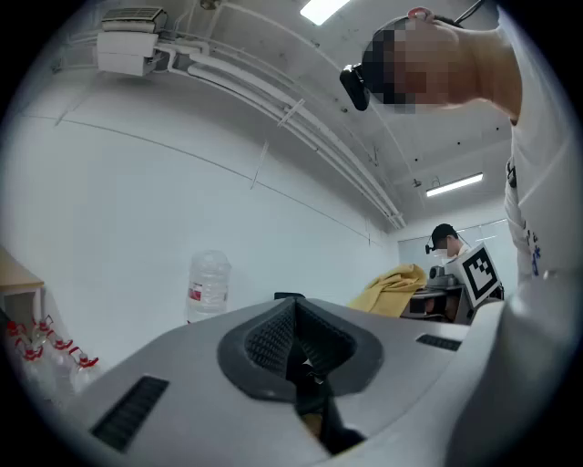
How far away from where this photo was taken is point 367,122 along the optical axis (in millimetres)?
1756

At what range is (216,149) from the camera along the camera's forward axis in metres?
1.072

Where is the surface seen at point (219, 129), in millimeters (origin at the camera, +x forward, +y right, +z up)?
(1115, -739, 1041)

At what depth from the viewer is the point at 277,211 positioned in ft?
4.477

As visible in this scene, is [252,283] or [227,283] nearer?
[227,283]

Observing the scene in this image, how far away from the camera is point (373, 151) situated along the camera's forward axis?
2159 millimetres

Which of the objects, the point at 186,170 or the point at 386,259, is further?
the point at 386,259

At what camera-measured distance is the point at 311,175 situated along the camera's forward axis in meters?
1.820

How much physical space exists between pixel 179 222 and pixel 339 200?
209.8 cm

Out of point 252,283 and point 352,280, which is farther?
point 352,280

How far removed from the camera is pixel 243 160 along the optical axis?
4.034ft

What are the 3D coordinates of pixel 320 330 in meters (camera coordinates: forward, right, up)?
(0.076, 0.018, -0.063)

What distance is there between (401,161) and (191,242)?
11.956 feet

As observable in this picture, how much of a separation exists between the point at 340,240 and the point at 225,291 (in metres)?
1.638

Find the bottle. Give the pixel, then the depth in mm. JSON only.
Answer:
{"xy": [209, 285], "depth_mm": 674}

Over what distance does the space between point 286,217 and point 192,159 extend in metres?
1.032

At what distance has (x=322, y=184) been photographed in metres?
1.947

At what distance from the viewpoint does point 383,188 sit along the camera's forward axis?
2.417 metres

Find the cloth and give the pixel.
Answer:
(391, 286)
